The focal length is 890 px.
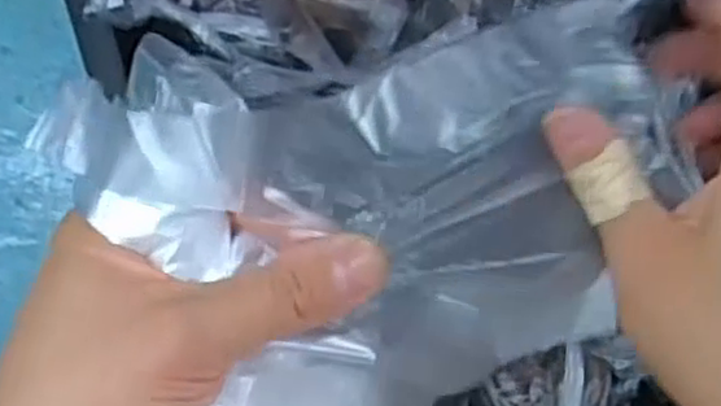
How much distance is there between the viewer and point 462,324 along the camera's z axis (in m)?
0.287

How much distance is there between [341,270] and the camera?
0.245 m

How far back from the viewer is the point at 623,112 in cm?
29.7

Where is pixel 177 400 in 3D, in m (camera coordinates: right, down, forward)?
(-0.046, 0.051, 0.235)

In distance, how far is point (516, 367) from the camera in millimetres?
448

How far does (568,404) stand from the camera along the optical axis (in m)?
0.438

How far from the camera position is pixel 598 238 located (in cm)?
27.8

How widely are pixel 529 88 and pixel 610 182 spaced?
42mm

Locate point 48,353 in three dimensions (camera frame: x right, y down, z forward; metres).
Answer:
(-0.079, 0.039, 0.243)

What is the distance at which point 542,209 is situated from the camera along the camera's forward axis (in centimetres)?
28.3

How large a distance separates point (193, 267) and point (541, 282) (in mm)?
107

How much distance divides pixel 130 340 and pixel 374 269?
6.4cm

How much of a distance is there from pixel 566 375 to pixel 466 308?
181 mm

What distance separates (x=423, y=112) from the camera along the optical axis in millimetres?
283

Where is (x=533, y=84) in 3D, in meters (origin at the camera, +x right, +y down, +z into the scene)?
(0.057, -0.038, 0.289)

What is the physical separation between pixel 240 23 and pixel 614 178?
0.760ft

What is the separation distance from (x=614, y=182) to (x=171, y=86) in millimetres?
133

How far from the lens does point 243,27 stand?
1.454 feet
